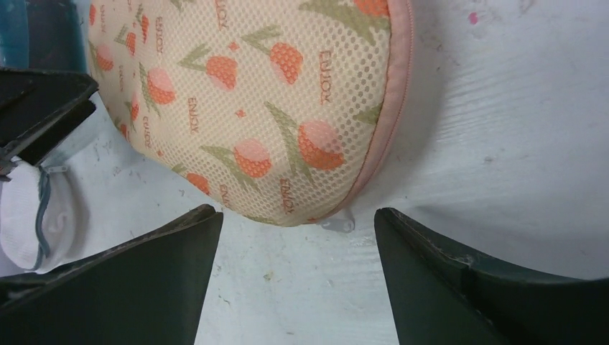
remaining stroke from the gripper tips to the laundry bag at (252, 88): 56 millimeters.
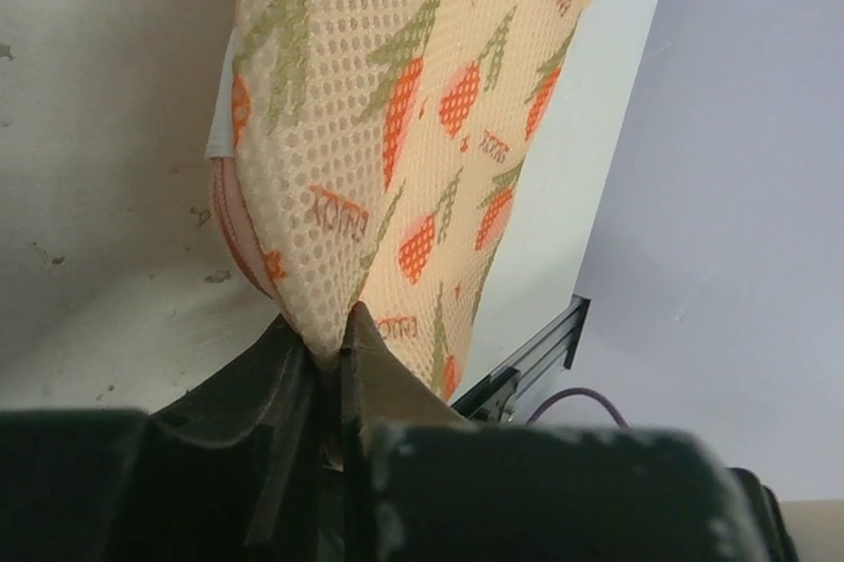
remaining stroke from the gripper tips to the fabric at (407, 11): 29 millimeters.
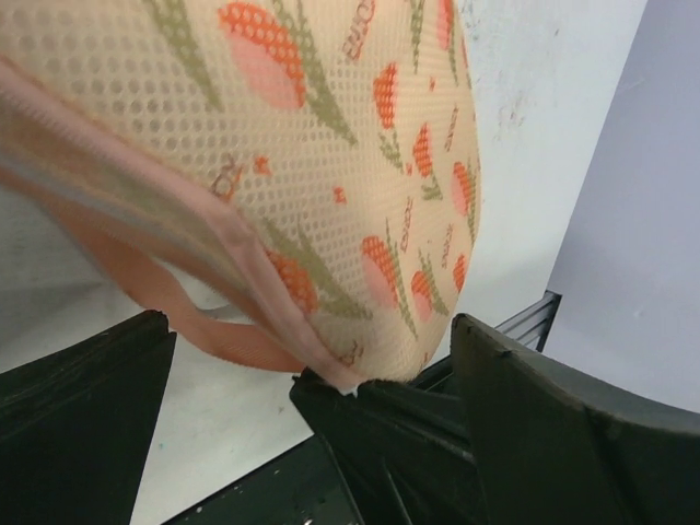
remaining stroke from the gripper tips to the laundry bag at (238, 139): 10 millimeters.
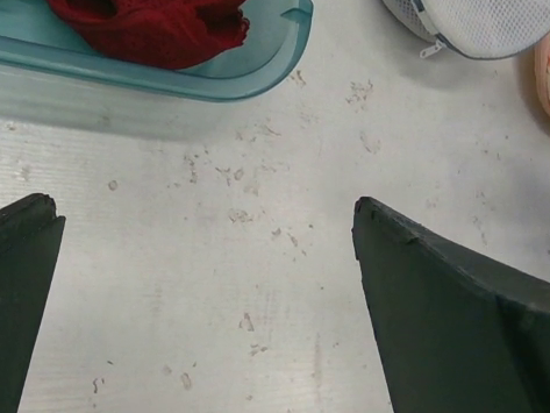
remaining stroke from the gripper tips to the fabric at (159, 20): 156 millimeters.
